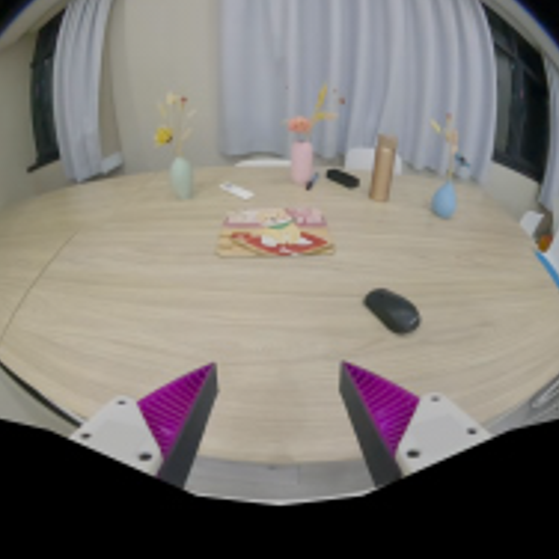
Which of the brown bottle at x=382, y=170 and the small dark mouse at x=391, y=310 is at the front, depth-wise?
Answer:
the small dark mouse
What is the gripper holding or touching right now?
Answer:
The gripper isn't holding or touching anything.
Say which is nearer to the lens: the spot at x=266, y=147 or the pink vase at x=304, y=159.
Answer:
the pink vase at x=304, y=159
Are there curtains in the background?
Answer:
Yes, there are pale curtains behind the table.
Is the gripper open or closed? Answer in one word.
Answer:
Open
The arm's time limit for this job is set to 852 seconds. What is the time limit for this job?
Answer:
852 seconds
